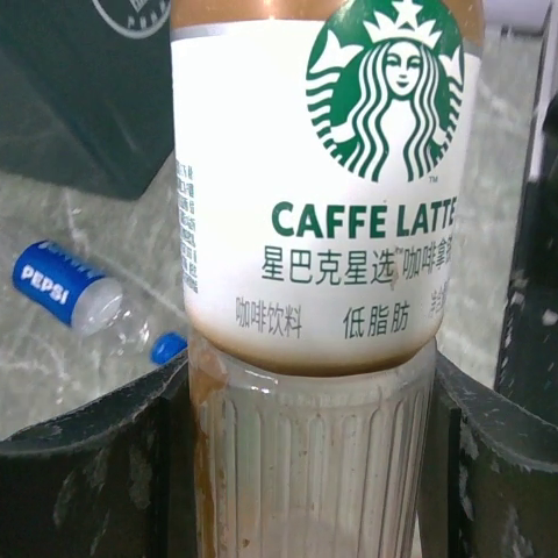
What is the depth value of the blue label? 43.1 centimeters.
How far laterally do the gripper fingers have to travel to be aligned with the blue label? 24.1 centimeters left.
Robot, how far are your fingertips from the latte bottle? 10.0 centimeters.
